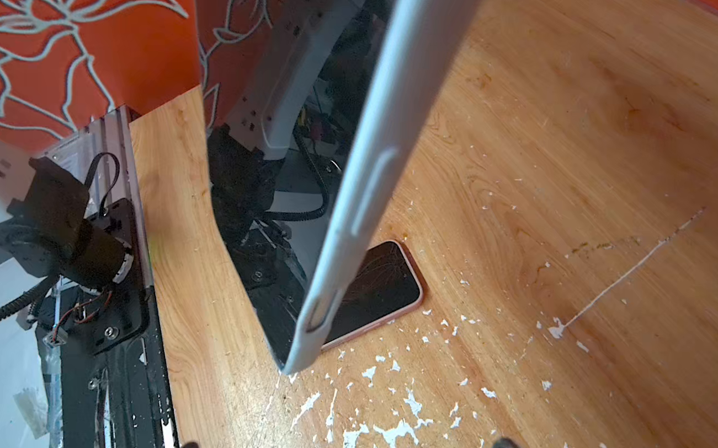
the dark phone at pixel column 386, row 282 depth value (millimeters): 360
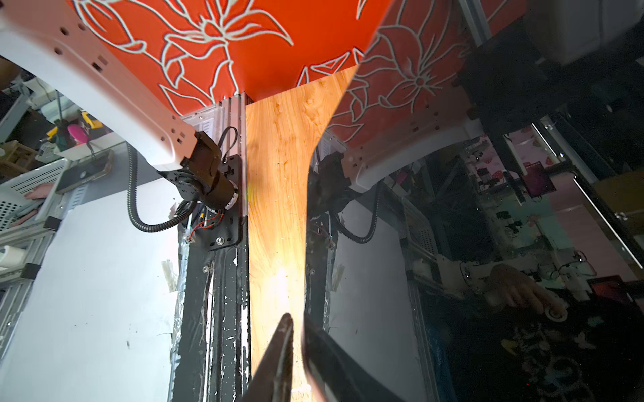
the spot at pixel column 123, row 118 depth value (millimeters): 257
